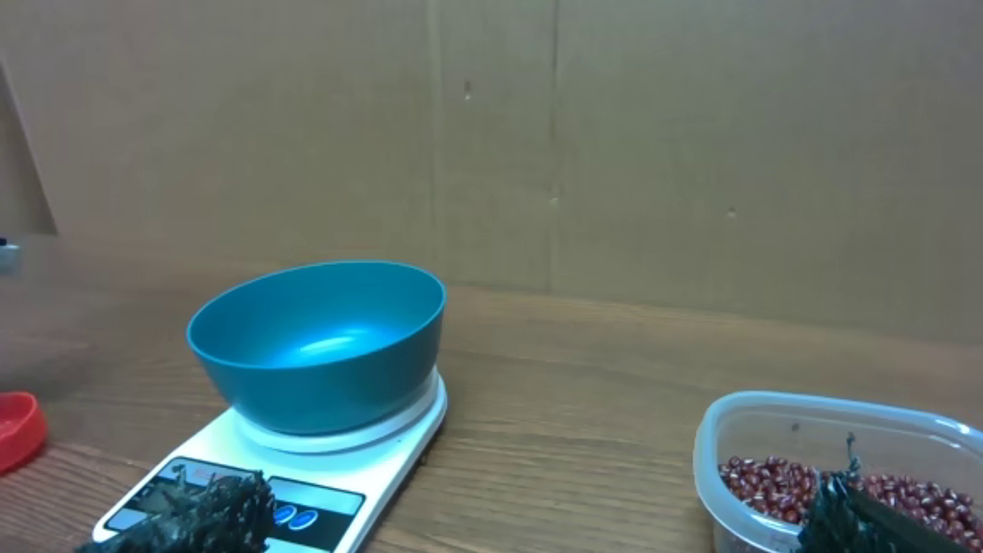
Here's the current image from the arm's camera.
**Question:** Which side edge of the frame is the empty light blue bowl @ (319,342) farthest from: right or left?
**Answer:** Right.

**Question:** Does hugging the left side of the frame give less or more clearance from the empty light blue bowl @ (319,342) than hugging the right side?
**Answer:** Less.

